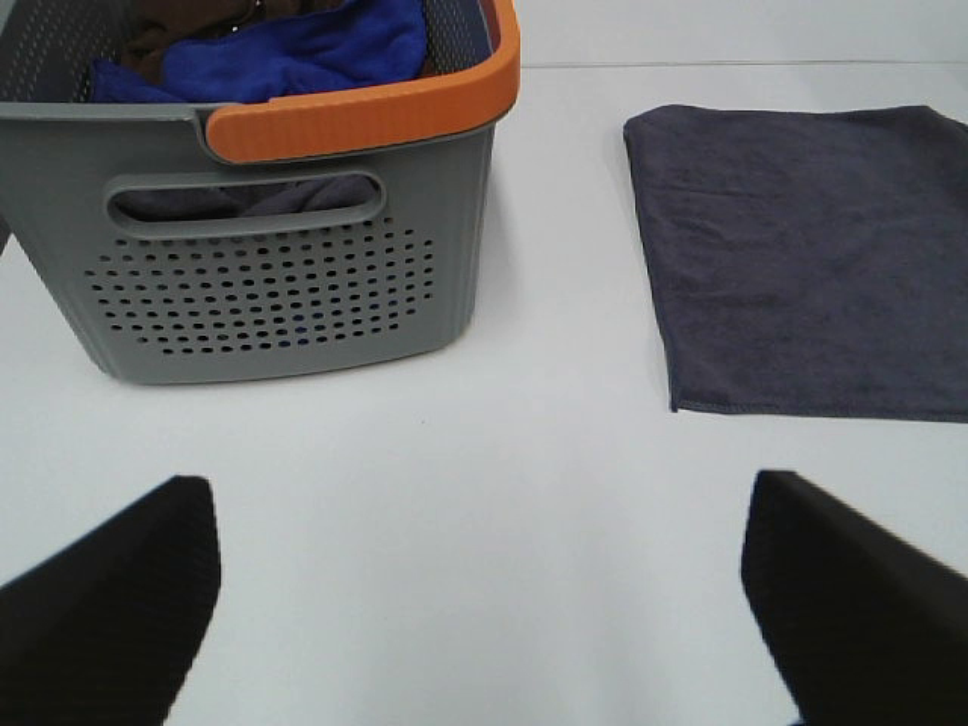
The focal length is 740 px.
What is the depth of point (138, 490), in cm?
39.8
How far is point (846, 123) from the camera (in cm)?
66.8
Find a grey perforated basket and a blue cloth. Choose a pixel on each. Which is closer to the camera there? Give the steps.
Grey perforated basket: at (318, 291), depth ~ 39.2 cm
Blue cloth: at (360, 44), depth ~ 57.4 cm
Comparison: 39.2 < 57.4
Closer to the camera: grey perforated basket
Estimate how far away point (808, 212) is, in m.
0.581
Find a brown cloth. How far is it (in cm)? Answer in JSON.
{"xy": [142, 52], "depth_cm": 57.3}
